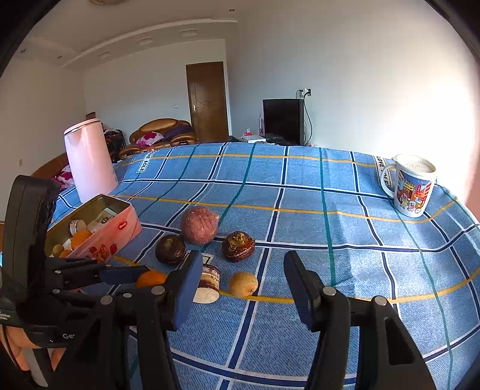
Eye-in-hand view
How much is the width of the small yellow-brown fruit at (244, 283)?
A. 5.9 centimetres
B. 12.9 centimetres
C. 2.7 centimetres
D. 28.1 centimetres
C.

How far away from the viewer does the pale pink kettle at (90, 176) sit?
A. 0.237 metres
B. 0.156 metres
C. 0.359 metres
C.

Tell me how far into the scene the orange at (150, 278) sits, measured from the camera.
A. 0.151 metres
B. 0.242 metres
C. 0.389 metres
A.

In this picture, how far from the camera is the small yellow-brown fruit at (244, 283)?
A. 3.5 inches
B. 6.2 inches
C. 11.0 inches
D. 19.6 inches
B.

